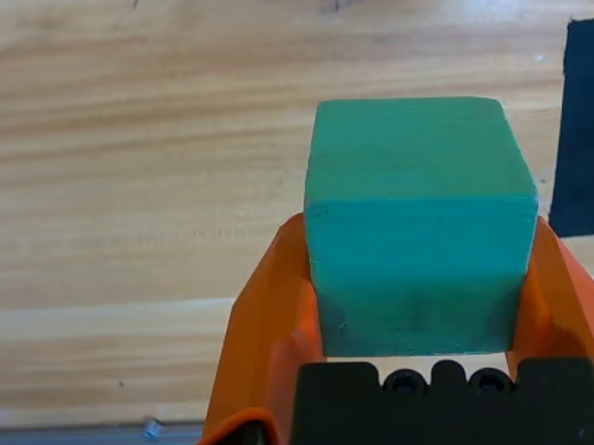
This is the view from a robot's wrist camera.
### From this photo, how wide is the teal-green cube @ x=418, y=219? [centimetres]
The true width of the teal-green cube @ x=418, y=219 is 4.0 centimetres.

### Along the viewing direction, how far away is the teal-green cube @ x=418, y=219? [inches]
From where the picture was taken, the teal-green cube @ x=418, y=219 is about 3.9 inches away.

